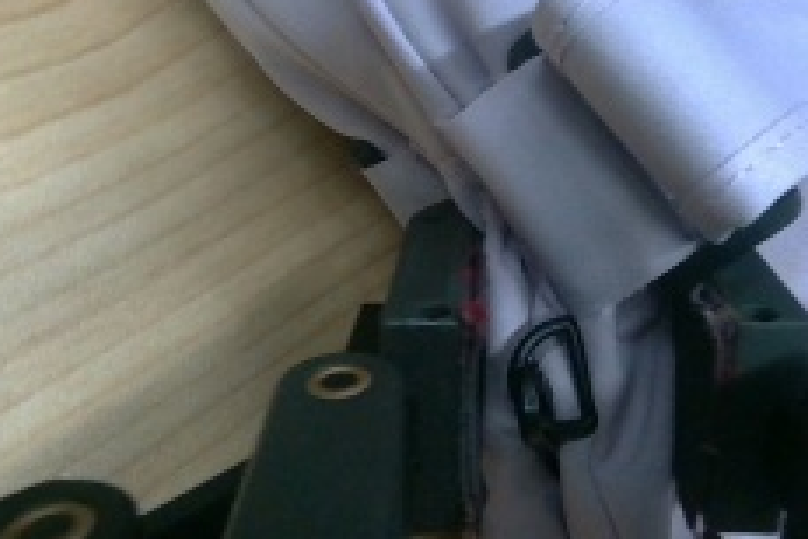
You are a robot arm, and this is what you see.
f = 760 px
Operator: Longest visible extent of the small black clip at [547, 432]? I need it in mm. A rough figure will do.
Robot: 14 millimetres
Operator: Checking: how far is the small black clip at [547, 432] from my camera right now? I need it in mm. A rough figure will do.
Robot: 89 millimetres
